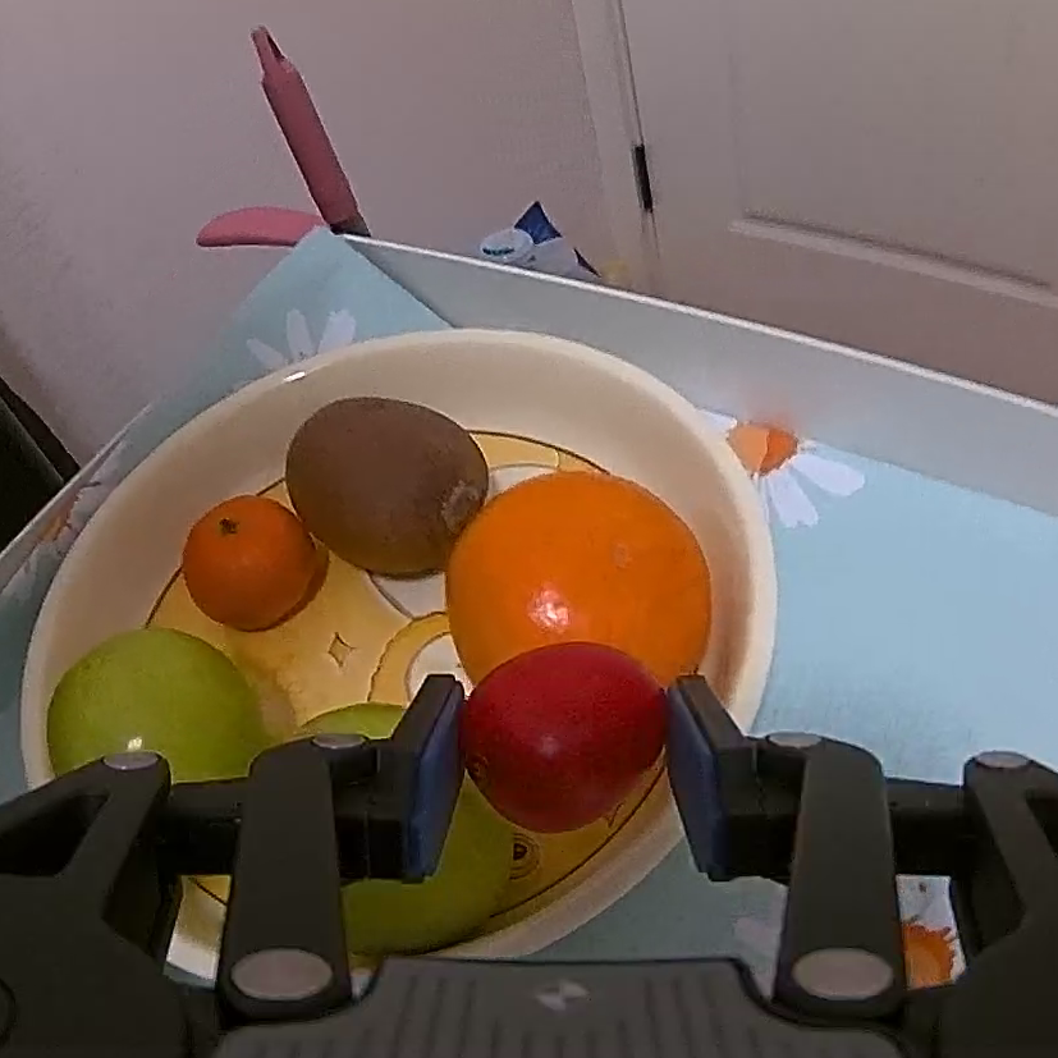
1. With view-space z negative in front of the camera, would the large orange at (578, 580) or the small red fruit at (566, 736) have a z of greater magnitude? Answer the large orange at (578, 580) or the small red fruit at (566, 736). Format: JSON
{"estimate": "the large orange"}
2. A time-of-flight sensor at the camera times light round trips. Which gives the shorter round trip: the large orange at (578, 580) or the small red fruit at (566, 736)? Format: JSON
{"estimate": "the small red fruit"}
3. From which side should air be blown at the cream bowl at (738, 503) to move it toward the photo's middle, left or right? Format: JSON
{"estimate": "right"}
